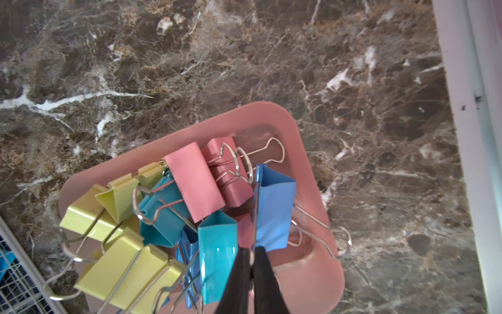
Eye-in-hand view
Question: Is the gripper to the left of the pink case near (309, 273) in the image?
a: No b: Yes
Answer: b

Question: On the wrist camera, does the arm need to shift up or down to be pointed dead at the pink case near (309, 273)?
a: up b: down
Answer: b

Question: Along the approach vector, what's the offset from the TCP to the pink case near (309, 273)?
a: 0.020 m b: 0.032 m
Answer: b

